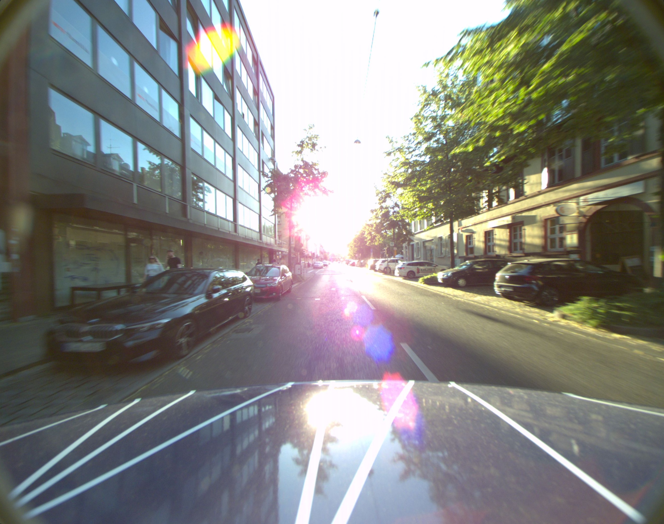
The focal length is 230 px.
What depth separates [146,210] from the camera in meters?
9.33

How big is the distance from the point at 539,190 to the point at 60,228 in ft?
70.5

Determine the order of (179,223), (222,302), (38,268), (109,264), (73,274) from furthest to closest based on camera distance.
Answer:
1. (179,223)
2. (109,264)
3. (73,274)
4. (38,268)
5. (222,302)

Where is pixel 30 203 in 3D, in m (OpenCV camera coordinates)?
(-7.44, -1.50, 5.74)

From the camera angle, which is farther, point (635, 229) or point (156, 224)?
point (635, 229)

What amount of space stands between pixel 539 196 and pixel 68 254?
21.5 metres

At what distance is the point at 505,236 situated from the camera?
16736mm

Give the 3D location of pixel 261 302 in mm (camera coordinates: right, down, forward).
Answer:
(-3054, 1622, 9871)

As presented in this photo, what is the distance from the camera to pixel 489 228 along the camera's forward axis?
59.8 ft

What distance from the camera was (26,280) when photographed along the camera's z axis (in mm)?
5638

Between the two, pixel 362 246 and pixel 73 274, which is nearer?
pixel 73 274

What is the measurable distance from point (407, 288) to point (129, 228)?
13315mm

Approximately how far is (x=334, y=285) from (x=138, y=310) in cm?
1257

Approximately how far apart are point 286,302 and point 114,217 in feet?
20.4

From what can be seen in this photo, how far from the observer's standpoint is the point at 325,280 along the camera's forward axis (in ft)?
67.2

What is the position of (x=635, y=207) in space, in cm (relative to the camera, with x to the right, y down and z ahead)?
(1227, -233, 947)

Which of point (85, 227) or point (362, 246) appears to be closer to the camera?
point (85, 227)

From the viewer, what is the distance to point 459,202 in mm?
11701

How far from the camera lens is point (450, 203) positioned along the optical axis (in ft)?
40.0

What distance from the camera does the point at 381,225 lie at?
31.3m

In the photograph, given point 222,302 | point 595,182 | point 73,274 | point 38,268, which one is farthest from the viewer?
point 595,182

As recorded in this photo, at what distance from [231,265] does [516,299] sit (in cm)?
1639

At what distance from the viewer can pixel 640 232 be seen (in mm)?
11714
